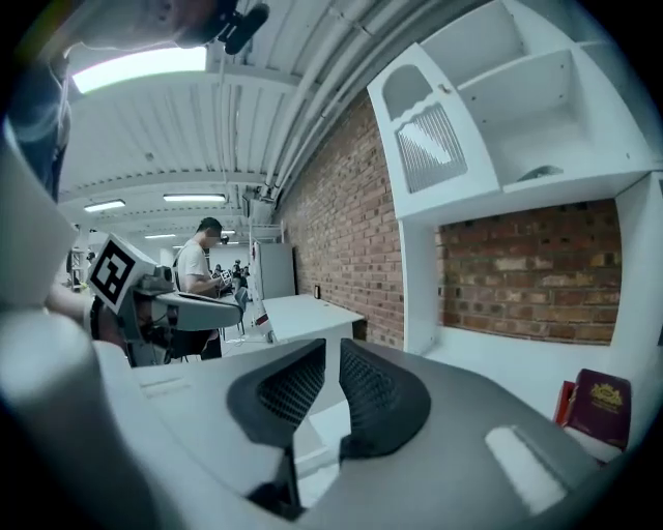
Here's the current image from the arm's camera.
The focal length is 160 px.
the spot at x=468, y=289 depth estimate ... 0.53 m
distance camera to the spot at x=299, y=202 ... 2.12 m
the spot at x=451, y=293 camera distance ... 0.60 m
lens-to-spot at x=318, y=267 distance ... 1.73 m
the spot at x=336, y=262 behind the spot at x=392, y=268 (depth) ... 0.52 m
